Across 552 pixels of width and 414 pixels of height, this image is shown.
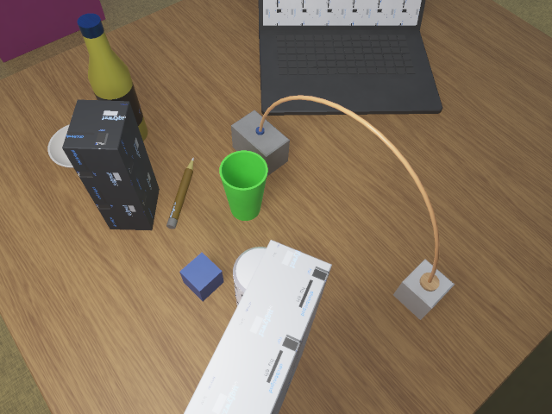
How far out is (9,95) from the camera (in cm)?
84.8

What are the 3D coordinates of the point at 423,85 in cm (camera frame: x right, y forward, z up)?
(27.9, 87.6, 23.0)

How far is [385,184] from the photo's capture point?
77.3 cm

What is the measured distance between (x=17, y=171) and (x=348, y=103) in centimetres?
58.1

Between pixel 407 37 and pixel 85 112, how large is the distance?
66.9 cm

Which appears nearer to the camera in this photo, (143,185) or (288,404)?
(288,404)

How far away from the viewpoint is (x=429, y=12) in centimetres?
100.8

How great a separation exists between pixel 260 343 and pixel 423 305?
35.8cm

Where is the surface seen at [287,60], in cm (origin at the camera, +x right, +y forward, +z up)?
(2.3, 89.9, 28.4)

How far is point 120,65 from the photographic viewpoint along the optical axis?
675 millimetres

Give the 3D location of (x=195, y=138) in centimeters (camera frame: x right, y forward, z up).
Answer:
(-14.1, 81.0, 12.0)

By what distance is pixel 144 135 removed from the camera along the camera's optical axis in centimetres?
79.9

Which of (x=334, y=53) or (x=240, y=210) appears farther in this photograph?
(x=334, y=53)

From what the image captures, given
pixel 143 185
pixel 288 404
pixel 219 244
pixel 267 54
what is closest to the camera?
pixel 288 404

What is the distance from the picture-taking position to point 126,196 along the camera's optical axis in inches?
24.75

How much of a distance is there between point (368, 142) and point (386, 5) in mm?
315

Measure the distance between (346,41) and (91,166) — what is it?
23.16 inches

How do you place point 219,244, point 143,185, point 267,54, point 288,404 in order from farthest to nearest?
point 267,54 > point 219,244 > point 143,185 > point 288,404

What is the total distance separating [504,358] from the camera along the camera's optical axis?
63.2cm

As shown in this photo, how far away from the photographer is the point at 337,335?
64.0cm

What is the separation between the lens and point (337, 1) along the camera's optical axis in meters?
0.916

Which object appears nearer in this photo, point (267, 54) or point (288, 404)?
point (288, 404)

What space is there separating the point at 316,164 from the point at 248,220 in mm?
159
